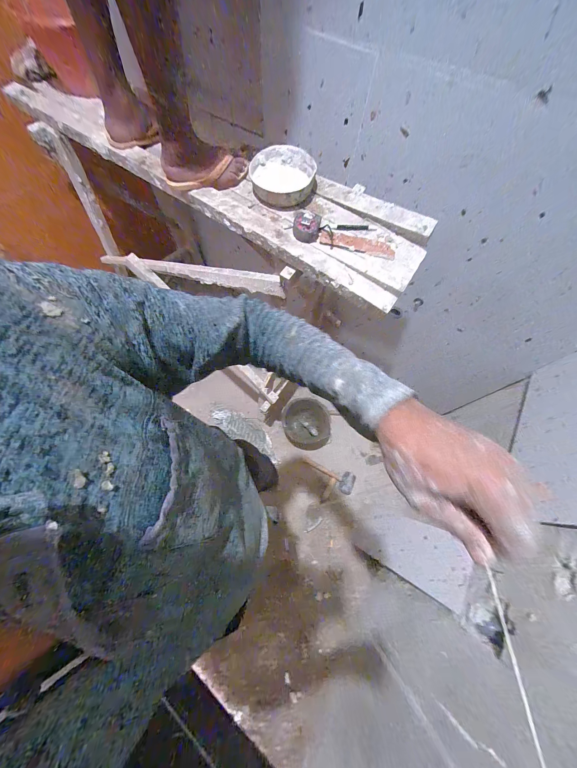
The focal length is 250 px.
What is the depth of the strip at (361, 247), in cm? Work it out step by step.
Edges: (319, 235), (395, 251)
True size across the line of sight ≈ 20.3 cm
Size in pixels = √((395 − 319)² + (251 − 235)²) = 78 px
Distance from the camera = focal length × true size / size in pixels = 250 × 20.3 / 78 = 65.1 cm
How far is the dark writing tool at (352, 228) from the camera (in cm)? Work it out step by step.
Edges: (336, 227), (368, 227)
True size across the line of sight ≈ 8.7 cm
Size in pixels = 368 − 336 = 32 px
Distance from the camera = focal length × true size / size in pixels = 250 × 8.7 / 32 = 68.0 cm
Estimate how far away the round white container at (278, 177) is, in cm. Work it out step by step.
Edges: (248, 175), (316, 175)
True size across the line of sight ≈ 18.6 cm
Size in pixels = 316 − 248 = 68 px
Distance from the camera = focal length × true size / size in pixels = 250 × 18.6 / 68 = 68.4 cm
